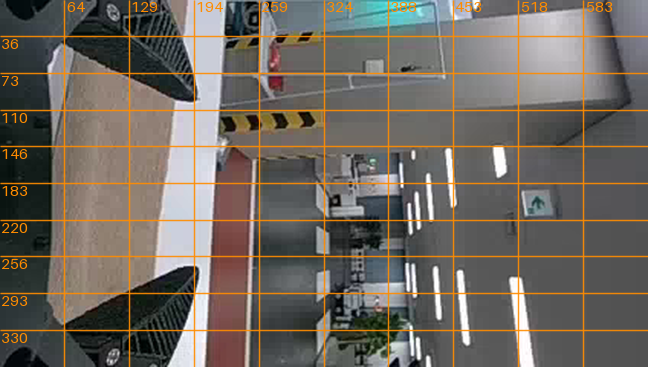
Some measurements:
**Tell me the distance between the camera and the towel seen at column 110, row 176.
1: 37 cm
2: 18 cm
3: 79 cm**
1

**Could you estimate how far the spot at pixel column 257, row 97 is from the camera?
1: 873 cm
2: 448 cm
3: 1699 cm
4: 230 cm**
4

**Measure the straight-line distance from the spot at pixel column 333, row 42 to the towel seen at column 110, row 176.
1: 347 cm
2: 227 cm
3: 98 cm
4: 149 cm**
2

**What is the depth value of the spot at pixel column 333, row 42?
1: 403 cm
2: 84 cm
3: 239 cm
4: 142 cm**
3

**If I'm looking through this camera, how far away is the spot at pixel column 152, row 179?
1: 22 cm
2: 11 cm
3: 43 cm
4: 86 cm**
3

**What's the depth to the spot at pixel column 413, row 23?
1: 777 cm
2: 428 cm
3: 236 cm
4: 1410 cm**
3

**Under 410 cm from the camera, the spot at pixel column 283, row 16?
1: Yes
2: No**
1

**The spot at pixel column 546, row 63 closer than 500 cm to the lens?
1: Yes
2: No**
1

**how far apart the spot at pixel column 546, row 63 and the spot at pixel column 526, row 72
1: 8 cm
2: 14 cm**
2

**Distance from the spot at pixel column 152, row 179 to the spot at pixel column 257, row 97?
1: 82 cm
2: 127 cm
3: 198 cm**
3

